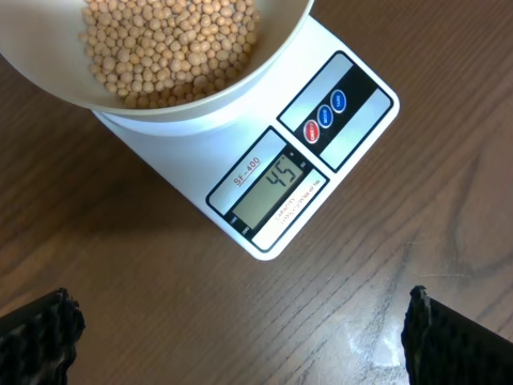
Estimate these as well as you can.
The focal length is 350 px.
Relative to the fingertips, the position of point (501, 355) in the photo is lower.
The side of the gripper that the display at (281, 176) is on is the right.
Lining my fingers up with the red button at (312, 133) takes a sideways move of 5 cm right.
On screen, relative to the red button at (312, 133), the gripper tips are lower.
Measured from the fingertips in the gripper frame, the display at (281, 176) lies 2 cm right, 2 cm down and 15 cm forward.
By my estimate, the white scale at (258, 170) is 24 cm from the camera.
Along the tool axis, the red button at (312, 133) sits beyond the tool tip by 16 cm.
